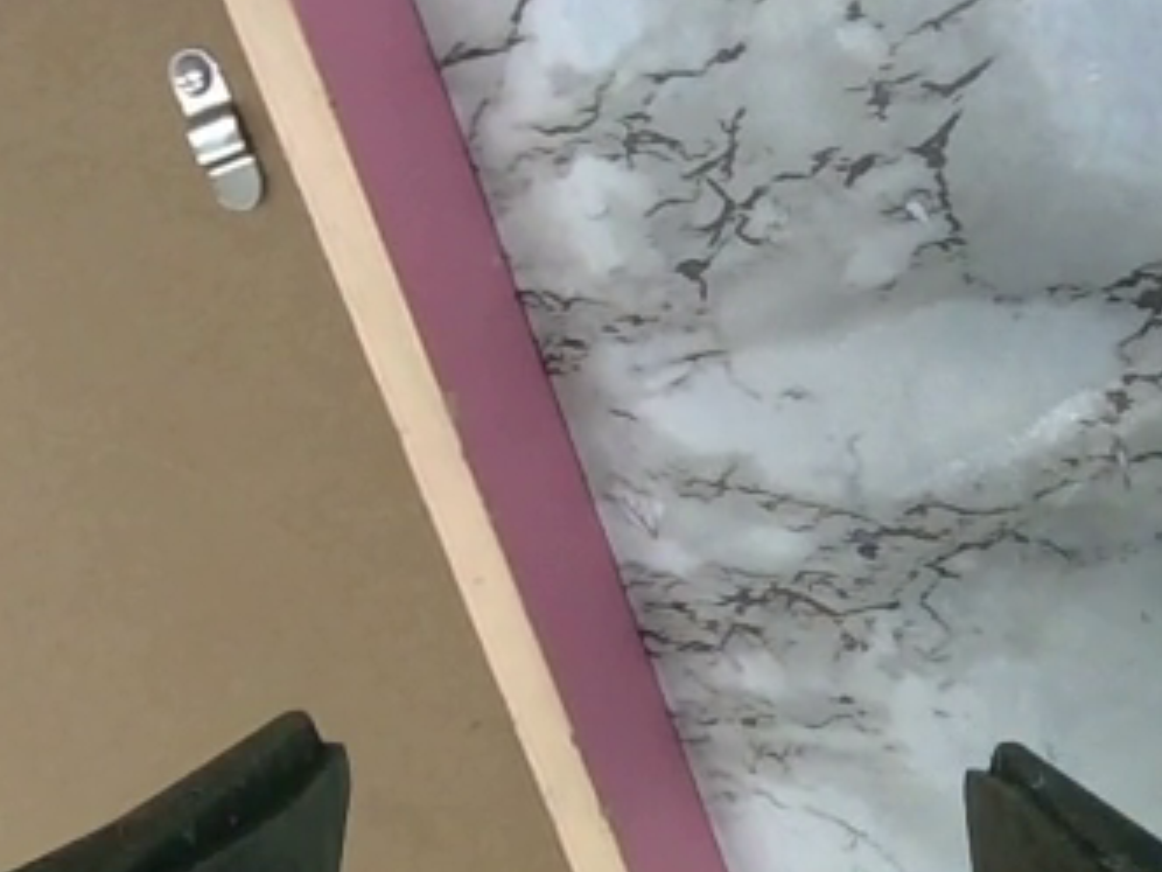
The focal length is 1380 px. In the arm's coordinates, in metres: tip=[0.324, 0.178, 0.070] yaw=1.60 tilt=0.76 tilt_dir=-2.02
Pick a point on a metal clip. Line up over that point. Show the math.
Metal clip: pixel (222, 152)
Where the gripper would land: (925, 570)
Offset right in the image ≈ -0.103 m
Offset up in the image ≈ 0.047 m
Image right, in the arm's axes = (cos(yaw), sin(yaw)) = (cos(1.60), sin(1.60)) = (-0.029, 1.000)
Image up, in the arm's axes = (-sin(yaw), cos(yaw)) = (-1.000, -0.029)
Move = offset right × image right + offset up × image up = -0.103 × (-0.029, 1.000) + 0.047 × (-1.000, -0.029) = (-0.044, -0.104) m
Target = tip + move = (0.324, 0.178) + (-0.044, -0.104) = (0.280, 0.074) m
Length of the move = √((-0.044)² + (-0.104)²) = 0.113 m
Lined up before the move (within 0.02 m)? 0.113 ≥ 0.02, so no
